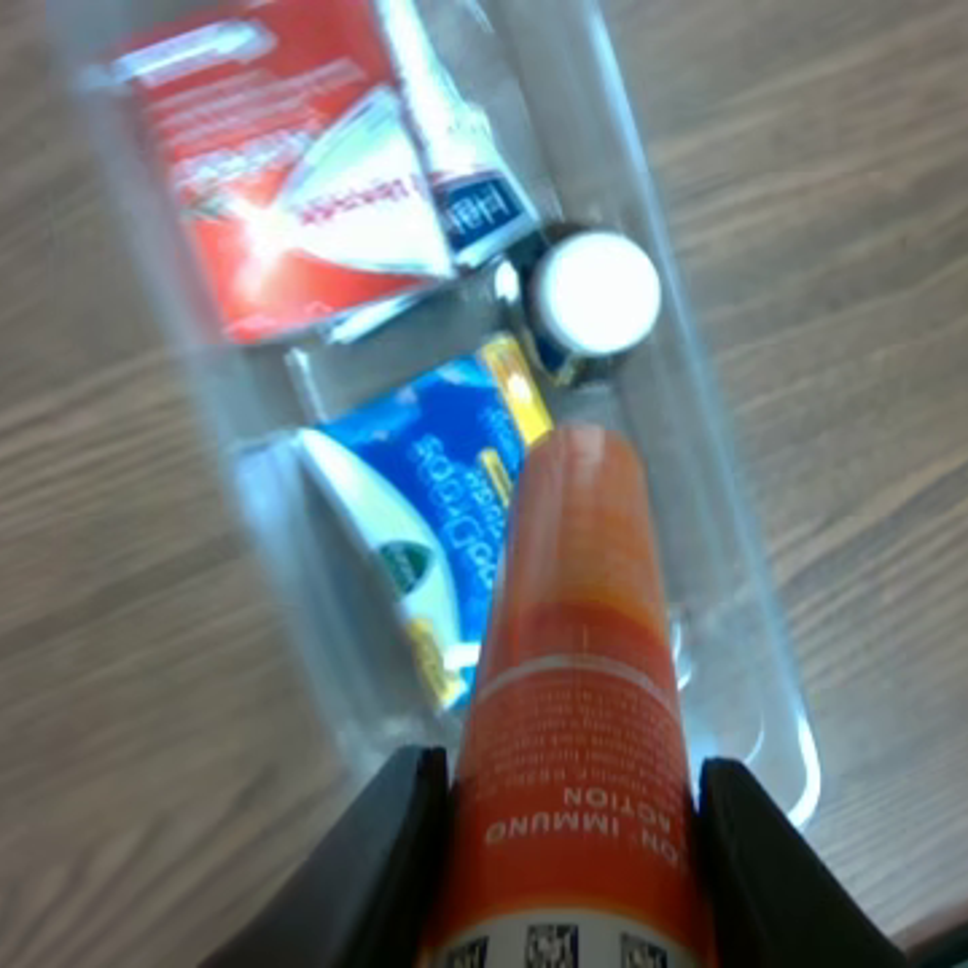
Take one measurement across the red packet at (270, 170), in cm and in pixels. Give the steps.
True size ≈ 6.7 cm
Edge pixels: (179, 203), (404, 124)
Apparent size = √((404 - 179)² + (203 - 124)²) = 238 px
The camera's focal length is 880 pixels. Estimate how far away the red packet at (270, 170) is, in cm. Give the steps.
Distance = focal length × true size / apparent size = 880 × 6.7 / 238 = 24.8 cm
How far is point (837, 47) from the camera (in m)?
0.328
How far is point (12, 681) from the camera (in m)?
0.331
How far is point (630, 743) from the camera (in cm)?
8.9
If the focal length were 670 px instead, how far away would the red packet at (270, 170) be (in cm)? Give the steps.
Distance = focal length × true size / apparent size = 670 × 6.7 / 238 = 18.9 cm
